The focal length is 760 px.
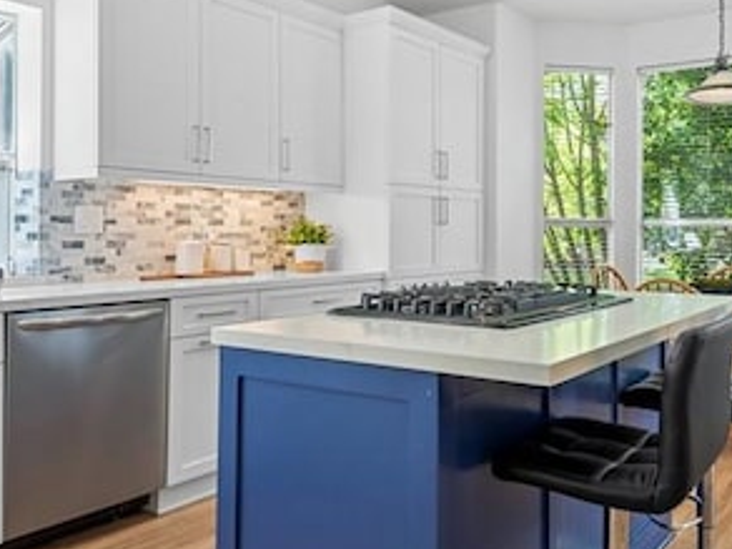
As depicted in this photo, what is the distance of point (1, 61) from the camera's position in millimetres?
3641

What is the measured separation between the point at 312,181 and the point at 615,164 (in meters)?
2.37

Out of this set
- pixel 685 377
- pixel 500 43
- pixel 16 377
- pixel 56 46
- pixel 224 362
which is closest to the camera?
pixel 685 377

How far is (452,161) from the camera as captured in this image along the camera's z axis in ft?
16.1

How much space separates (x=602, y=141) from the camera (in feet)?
17.9

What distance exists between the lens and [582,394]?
2.08 meters

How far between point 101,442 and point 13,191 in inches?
50.3

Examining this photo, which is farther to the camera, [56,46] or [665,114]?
[665,114]

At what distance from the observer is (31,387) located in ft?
9.56

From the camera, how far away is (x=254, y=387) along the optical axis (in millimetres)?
1847

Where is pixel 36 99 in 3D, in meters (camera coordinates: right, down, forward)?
(-1.42, -0.78, 3.61)

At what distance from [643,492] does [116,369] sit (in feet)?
7.38

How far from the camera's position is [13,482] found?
289cm

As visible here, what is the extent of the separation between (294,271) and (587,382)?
2668 millimetres

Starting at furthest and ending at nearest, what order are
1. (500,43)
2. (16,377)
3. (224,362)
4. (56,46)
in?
(500,43) > (56,46) > (16,377) > (224,362)

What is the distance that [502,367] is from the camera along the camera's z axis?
135 cm

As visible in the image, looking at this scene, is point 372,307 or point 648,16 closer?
point 372,307

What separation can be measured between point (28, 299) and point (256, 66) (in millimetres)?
1775

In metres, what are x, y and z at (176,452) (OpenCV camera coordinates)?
(-0.76, 0.74, 3.41)

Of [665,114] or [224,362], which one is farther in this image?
[665,114]

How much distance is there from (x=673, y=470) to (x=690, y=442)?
2.6 inches

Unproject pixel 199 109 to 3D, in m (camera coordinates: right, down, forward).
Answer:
(-0.78, -0.81, 3.82)

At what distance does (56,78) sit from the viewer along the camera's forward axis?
3.62 m
